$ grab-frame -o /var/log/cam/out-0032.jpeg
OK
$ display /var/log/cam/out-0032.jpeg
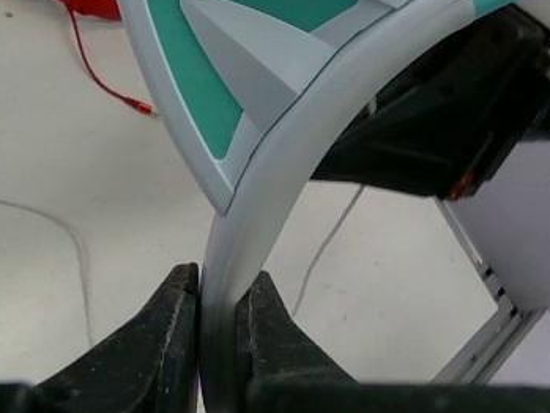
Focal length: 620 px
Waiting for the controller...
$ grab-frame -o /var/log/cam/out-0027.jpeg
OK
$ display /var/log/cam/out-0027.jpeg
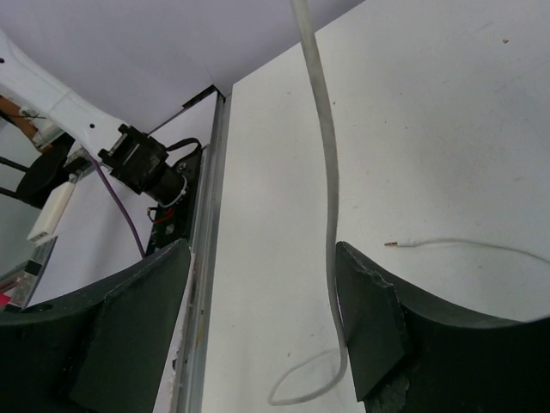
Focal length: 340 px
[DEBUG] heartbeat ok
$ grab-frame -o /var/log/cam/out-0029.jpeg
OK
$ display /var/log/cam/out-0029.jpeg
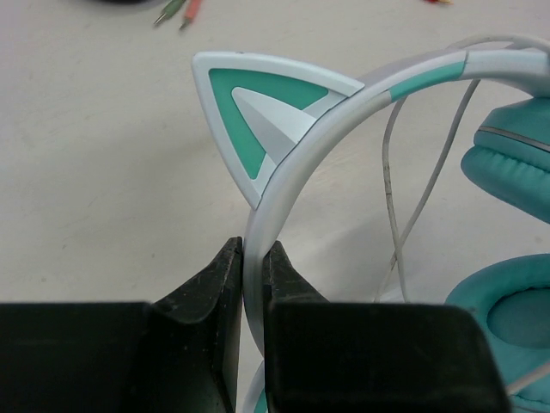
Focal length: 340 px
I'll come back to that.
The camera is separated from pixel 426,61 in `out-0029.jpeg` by 10.1 cm.
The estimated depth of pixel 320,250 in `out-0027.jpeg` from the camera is 37.2 cm.
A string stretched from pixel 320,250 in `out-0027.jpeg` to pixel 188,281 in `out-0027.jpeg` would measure 20.4 cm.
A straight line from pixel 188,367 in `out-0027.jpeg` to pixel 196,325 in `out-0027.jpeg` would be 5.0 cm long.
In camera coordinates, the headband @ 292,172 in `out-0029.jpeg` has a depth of 11.2 cm.
